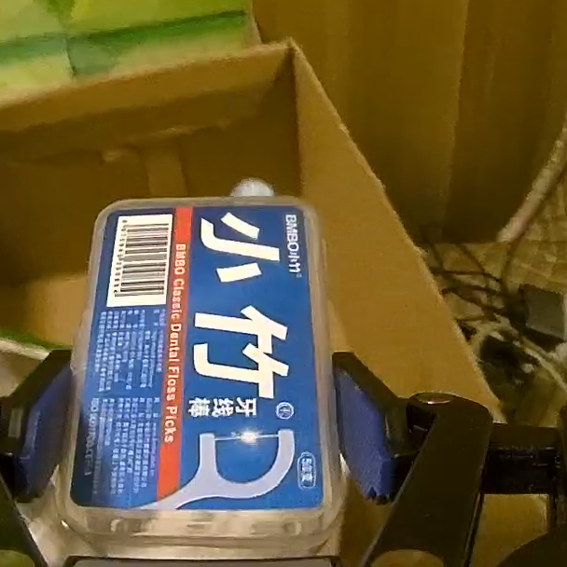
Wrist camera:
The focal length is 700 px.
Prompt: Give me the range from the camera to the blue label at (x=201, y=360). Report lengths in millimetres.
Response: I'd say 126 millimetres.

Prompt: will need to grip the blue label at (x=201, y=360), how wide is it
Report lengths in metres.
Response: Around 0.043 metres, I'd say.

